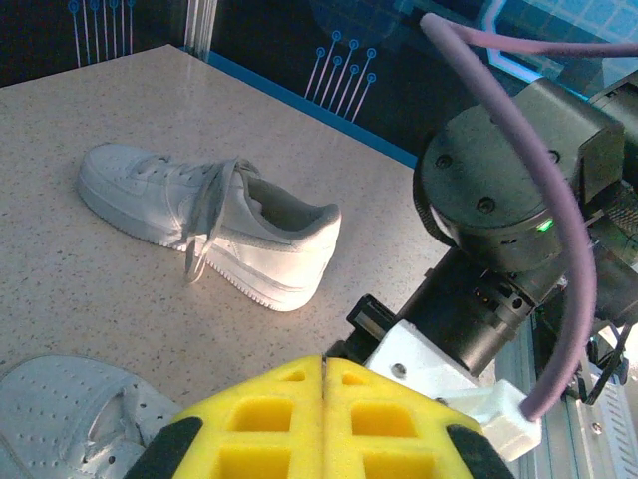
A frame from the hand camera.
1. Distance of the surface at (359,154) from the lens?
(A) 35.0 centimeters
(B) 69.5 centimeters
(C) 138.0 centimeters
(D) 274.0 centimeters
(B) 69.5 centimeters
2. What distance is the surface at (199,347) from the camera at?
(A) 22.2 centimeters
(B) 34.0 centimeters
(B) 34.0 centimeters
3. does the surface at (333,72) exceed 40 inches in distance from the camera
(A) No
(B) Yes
(A) No
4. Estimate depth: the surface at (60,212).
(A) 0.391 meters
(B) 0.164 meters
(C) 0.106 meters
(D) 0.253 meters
(A) 0.391 meters
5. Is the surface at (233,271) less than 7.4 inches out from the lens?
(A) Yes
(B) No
(B) No
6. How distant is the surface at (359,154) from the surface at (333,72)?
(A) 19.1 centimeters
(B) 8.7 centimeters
(A) 19.1 centimeters
